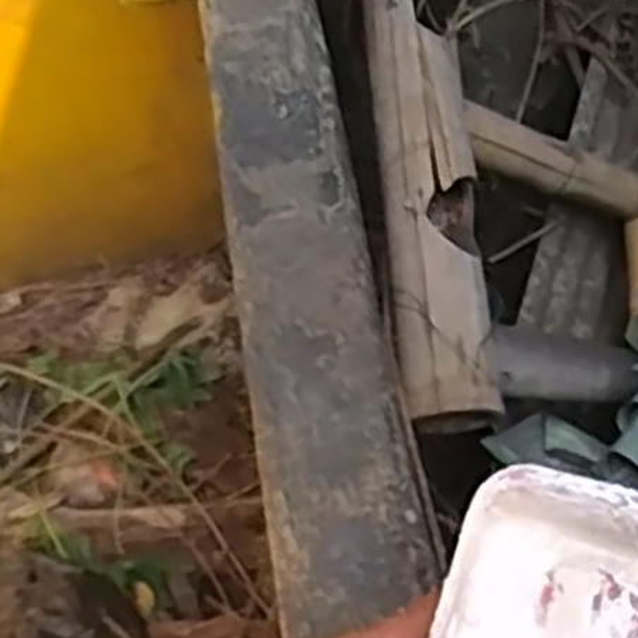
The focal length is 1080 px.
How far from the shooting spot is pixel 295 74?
79.4cm

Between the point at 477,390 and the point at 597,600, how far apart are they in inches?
12.74

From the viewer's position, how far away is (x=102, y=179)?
1382 millimetres

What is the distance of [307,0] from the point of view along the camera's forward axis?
2.762ft

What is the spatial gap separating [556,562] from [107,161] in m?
0.984

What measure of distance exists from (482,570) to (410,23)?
536 mm

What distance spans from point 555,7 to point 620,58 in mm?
172

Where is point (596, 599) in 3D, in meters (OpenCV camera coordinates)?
(0.119, 0.120, 0.463)

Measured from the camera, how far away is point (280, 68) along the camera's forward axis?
79.9 centimetres

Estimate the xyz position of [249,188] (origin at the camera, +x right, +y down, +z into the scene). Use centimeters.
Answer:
(-4.8, -9.2, 76.0)

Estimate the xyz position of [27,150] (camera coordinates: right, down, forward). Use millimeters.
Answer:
(-349, -205, 1326)

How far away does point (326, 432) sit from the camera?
67.8 centimetres

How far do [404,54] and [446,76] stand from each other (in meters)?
0.040

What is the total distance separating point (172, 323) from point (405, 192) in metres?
0.773

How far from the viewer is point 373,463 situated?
66.7 centimetres

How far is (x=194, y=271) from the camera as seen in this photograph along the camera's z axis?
61.99 inches

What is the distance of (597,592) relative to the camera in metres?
0.464

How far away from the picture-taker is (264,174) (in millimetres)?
763
